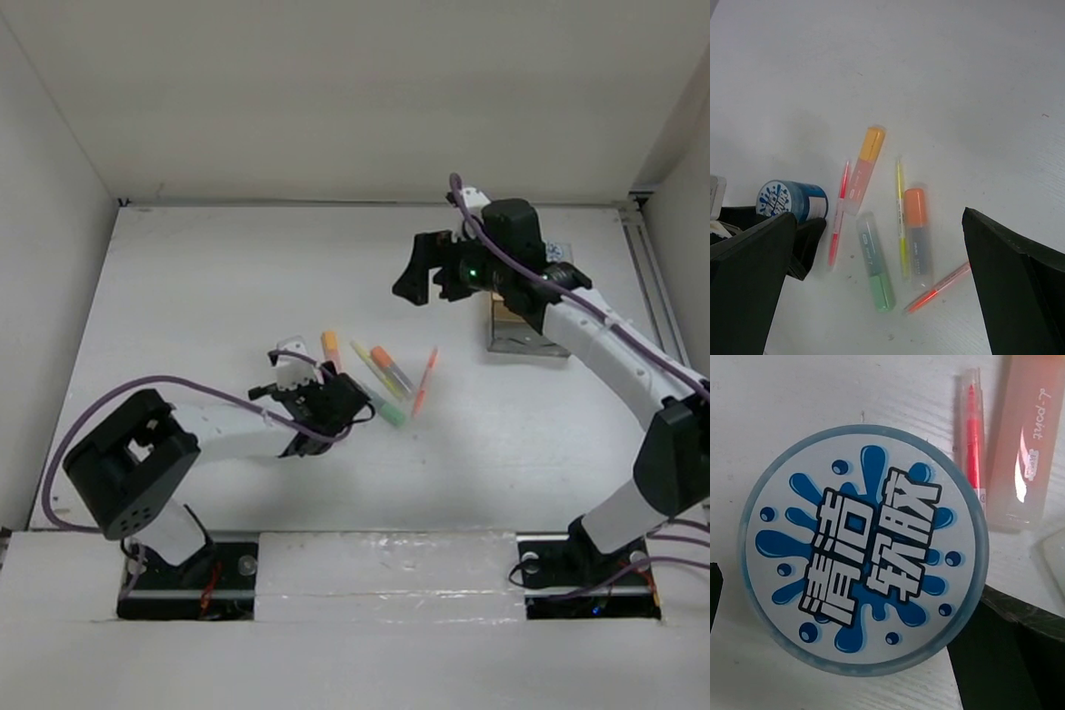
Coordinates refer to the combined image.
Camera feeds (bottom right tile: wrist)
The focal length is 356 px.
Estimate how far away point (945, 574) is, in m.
0.089
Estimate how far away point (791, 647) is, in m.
0.089
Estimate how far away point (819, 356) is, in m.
0.155
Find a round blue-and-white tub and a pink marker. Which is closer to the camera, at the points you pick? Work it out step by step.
Round blue-and-white tub: pixel (864, 549), depth ≈ 8.8 cm
Pink marker: pixel (1032, 418), depth ≈ 14.7 cm
Depths: 8.8 < 14.7
Answer: round blue-and-white tub
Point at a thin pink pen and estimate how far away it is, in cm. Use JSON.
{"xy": [971, 427], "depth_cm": 15.4}
